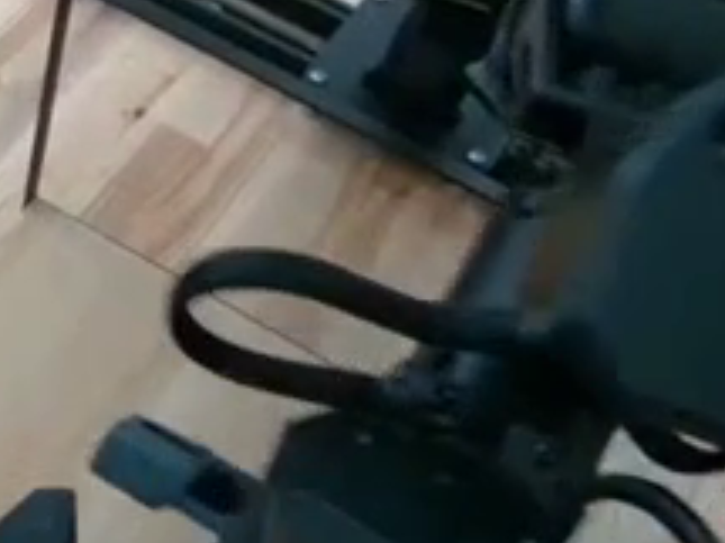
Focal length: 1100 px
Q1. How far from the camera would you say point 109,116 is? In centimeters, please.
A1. About 65.4 centimeters

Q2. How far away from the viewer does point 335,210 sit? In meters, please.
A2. About 0.664 meters

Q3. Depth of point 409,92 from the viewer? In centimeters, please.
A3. About 70.6 centimeters

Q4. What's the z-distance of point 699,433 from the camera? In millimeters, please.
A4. About 225 millimeters

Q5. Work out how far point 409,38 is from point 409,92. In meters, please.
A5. About 0.032 meters

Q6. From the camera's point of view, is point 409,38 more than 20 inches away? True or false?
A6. True

